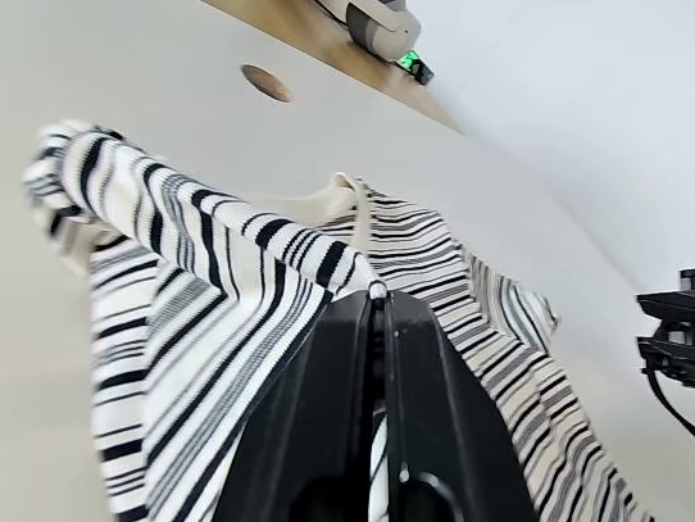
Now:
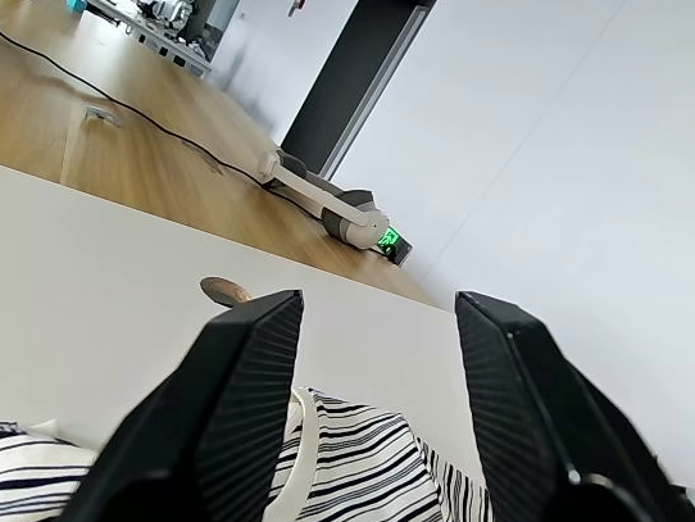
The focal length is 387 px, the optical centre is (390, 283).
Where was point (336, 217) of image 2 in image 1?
[363, 17]
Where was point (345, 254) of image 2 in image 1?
[371, 65]
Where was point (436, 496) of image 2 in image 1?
[465, 273]
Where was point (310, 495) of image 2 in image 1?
[369, 256]
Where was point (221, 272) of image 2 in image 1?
[257, 62]
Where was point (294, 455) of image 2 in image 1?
[351, 227]
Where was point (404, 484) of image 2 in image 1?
[441, 261]
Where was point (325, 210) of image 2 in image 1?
[350, 8]
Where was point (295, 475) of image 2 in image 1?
[356, 240]
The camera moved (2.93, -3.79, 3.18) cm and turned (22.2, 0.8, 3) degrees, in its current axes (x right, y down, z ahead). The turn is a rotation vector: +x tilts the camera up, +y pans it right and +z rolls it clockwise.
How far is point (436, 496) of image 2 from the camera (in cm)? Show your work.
Same point in image 1: (465, 273)
Lens distortion: small
Corrected for the turn = (465, 273) rotated by (-22.2, -0.8, -3) degrees = (468, 425)
Shift in y = 425 - 496 = -71 px
Pixels from centre = 425 - 283 = 142 px
Depth = (focal length * move down - pixels from centre * move ahead) / shift = (387 * (-3.79) - 142 * 3.18) / (-71) = (-1466.73 - 451.56) / (-71) = -1918.29 / (-71) = 27.0 cm
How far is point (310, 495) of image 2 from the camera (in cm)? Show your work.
Same point in image 1: (369, 256)
Lens distortion: small
Corrected for the turn = (369, 256) rotated by (-22.2, -0.8, -3) degrees = (365, 412)
Shift in y = 412 - 495 = -83 px
Pixels from centre = 412 - 283 = 129 px
Depth = (focal length * move down - pixels from centre * move ahead) / shift = (387 * (-3.79) - 129 * 3.18) / (-83) = (-1466.73 - 410.22) / (-83) = -1876.95 / (-83) = 22.6 cm
